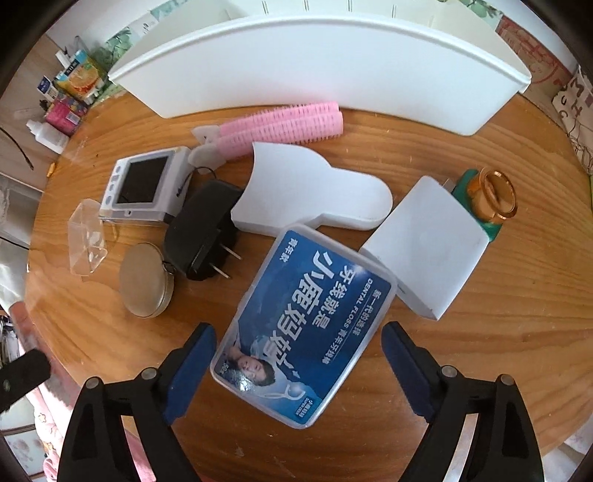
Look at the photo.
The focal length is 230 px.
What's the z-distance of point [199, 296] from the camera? 13.8 centimetres
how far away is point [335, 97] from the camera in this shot 12.9 centimetres
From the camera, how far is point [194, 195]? 12.3 centimetres
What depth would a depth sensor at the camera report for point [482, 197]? 8.6 centimetres
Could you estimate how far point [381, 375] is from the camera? 11.8 centimetres
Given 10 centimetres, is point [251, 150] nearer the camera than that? No
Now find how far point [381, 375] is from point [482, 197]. 11.5 centimetres
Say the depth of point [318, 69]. 10.3 centimetres
